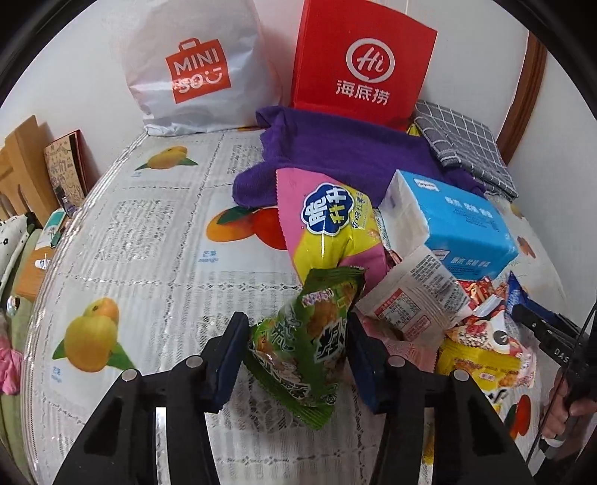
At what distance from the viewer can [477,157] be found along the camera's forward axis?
349 mm

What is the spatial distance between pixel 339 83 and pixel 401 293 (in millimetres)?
348

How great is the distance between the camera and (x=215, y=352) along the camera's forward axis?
0.258 ft

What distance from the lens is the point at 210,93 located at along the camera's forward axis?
25.6 cm

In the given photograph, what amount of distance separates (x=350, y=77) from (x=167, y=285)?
0.390m

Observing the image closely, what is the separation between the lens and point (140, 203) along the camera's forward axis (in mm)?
200

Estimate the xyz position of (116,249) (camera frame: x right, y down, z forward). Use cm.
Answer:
(-16.4, -0.9, 16.4)

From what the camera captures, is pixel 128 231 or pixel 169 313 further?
pixel 128 231

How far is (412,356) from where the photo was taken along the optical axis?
12.6 cm

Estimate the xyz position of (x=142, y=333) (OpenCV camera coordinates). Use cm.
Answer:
(-10.5, 5.2, 12.7)

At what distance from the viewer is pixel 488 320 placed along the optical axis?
118 millimetres

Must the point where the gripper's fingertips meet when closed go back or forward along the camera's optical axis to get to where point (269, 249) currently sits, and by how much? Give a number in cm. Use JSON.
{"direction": "forward", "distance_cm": 5.6}

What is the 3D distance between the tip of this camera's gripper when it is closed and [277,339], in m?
0.042

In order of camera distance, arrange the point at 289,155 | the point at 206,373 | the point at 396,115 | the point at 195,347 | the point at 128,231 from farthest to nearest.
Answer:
1. the point at 396,115
2. the point at 289,155
3. the point at 128,231
4. the point at 195,347
5. the point at 206,373

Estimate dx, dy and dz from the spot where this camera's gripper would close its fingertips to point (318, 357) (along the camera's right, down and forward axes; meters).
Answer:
(0.010, 0.005, -0.045)

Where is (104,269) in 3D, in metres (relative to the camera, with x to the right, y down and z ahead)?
(-0.166, 0.009, 0.149)

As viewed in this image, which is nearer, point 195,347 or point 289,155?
point 195,347

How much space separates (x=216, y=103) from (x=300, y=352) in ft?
1.151

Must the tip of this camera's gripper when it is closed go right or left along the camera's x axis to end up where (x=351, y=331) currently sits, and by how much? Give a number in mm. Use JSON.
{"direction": "right", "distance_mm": 25}

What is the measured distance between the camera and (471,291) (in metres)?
0.166

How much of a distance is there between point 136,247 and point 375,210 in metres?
0.243

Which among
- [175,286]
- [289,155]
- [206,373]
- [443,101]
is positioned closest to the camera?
[206,373]

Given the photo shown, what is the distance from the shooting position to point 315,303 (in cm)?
8.4

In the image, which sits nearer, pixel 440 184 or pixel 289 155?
pixel 440 184

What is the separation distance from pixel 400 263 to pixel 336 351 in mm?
82

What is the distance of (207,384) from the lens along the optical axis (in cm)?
6.5

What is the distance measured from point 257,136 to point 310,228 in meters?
0.249
